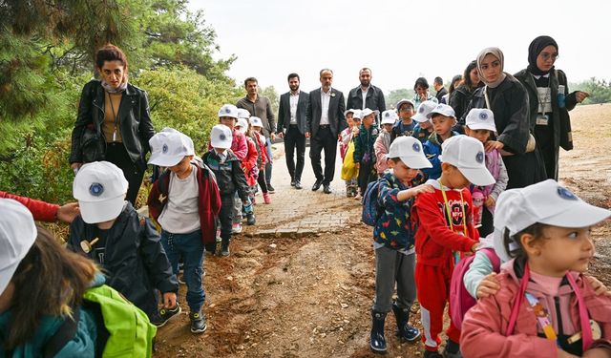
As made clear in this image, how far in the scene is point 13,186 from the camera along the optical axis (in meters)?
5.30

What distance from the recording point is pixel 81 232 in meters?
2.43

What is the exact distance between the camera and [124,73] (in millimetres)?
3652

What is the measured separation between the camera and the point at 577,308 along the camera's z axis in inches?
58.9

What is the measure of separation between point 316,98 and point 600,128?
591 inches

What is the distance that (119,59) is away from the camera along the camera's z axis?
3512 mm

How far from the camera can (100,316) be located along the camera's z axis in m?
1.45

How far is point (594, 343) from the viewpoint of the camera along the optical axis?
4.82ft

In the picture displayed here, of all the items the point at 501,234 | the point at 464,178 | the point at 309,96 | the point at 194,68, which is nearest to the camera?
the point at 501,234

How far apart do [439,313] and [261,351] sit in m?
1.37

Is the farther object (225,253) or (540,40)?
(225,253)

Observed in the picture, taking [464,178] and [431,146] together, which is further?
[431,146]

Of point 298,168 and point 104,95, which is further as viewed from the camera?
point 298,168

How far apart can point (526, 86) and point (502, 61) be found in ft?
1.48

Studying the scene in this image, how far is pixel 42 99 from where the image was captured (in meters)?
3.92

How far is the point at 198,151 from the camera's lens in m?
9.59

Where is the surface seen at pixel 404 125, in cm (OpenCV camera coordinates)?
(128, -69, 545)

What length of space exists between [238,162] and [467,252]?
3292mm

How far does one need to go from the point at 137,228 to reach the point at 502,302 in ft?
6.54

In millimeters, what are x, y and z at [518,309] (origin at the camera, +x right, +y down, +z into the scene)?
(744, 456, 1462)

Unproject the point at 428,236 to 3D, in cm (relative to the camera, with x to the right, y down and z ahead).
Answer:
(76, 36, 261)

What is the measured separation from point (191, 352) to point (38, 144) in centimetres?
456

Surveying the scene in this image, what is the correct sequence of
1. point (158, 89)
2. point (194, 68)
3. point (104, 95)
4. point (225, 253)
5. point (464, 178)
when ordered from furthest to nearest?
1. point (194, 68)
2. point (158, 89)
3. point (225, 253)
4. point (104, 95)
5. point (464, 178)
